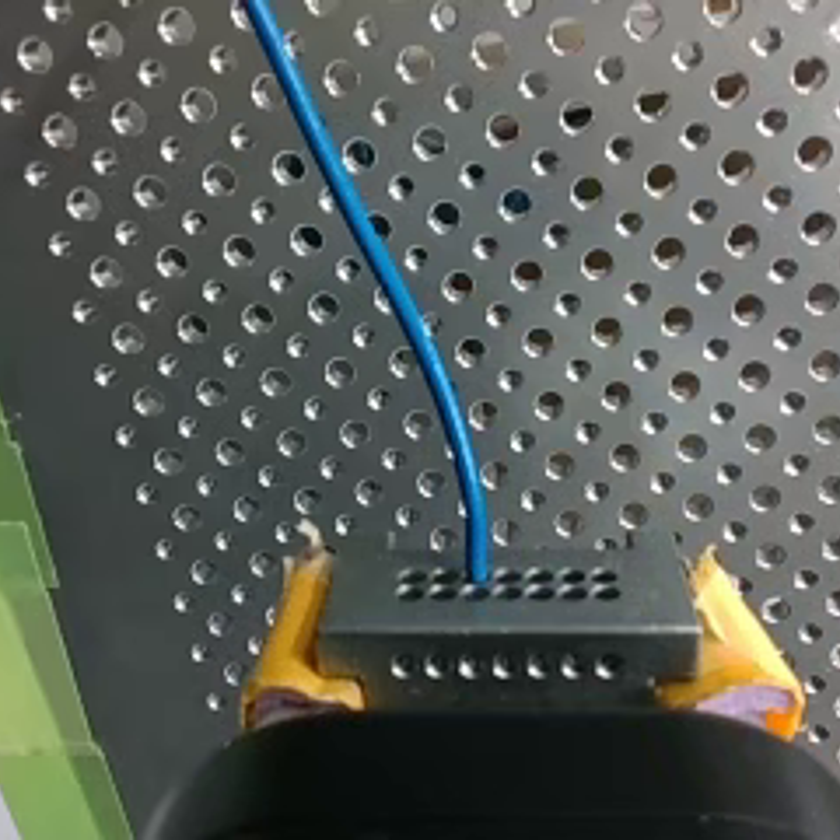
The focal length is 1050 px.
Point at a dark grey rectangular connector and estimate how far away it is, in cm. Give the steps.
Pixel: (561, 638)
Opposite edges: (319, 635), (693, 621)
Span in the image = √((693 − 319)² + (635 − 621)²) = 374 px
True span ≈ 4.2 cm
Distance = focal length × true span ÷ span in the image = 1050 × 4.2 ÷ 374 = 11.8 cm
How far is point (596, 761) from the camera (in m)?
0.080
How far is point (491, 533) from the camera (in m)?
0.334
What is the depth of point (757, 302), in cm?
30.2
